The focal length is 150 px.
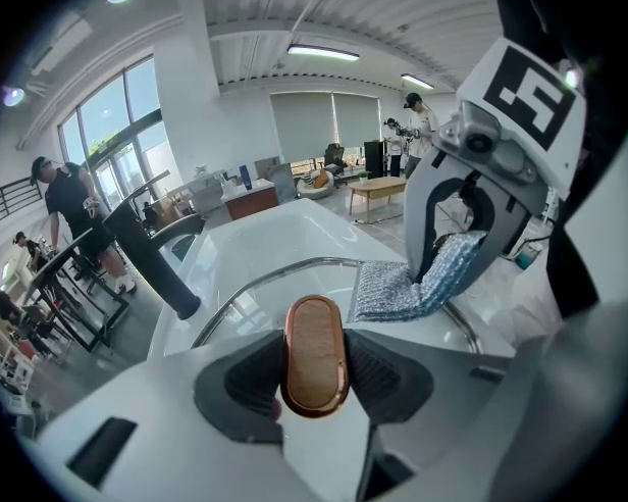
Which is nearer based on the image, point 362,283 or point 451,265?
point 451,265

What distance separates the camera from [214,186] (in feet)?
9.538

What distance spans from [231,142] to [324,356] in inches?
161.23

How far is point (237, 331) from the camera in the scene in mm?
167

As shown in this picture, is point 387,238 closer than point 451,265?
No

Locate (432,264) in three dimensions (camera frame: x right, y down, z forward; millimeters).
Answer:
(91, 10, 100)

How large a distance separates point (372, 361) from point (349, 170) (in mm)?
4722

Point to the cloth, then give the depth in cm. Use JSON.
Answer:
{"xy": [413, 288], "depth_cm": 10.7}

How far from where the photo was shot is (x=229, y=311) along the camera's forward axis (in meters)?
0.186

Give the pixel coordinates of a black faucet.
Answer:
[148,261]

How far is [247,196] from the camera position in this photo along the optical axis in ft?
3.624

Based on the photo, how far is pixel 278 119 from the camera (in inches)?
115.40

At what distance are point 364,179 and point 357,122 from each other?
9.879 feet

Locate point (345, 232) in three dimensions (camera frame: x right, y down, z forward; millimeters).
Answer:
(68, -41, 329)

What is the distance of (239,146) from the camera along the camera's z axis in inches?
112.41

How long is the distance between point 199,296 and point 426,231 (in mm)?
322

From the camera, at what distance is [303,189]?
3387 mm

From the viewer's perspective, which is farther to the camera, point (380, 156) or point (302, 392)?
point (380, 156)

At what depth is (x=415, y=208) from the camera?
0.105 m
